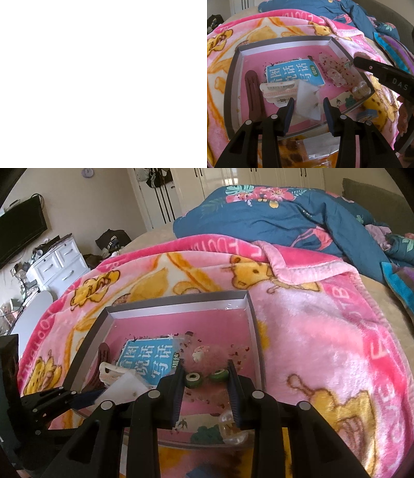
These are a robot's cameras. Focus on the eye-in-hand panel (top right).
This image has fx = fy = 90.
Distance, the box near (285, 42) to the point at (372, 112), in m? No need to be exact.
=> 0.28 m
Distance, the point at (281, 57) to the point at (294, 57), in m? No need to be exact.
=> 0.04 m
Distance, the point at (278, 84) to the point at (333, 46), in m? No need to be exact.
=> 0.23 m
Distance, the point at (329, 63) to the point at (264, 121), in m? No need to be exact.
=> 0.17 m
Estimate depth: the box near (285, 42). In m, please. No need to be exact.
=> 0.23 m
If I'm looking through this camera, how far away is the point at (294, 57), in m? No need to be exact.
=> 0.22 m
